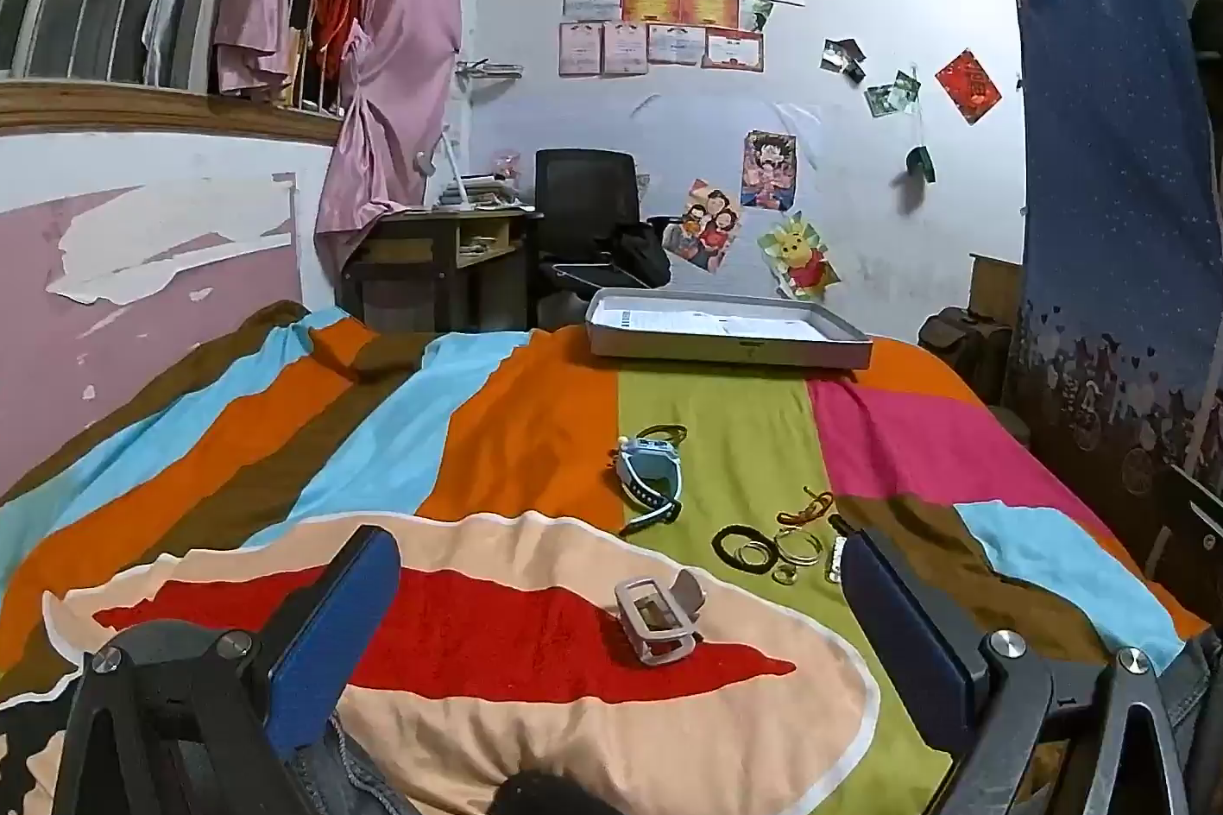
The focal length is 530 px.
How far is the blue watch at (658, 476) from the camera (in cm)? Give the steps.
Physical size ~ 5.8 cm
Endpoints: (621, 482), (682, 473)
Size in pixels = sqrt((682 - 621)**2 + (482 - 473)**2) = 62 px
Distance from the camera = focal length * physical size / size in pixels = 530 * 5.8 / 62 = 49.6 cm
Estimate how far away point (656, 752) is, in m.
0.23
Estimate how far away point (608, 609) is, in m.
0.34
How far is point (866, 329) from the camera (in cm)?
246.4
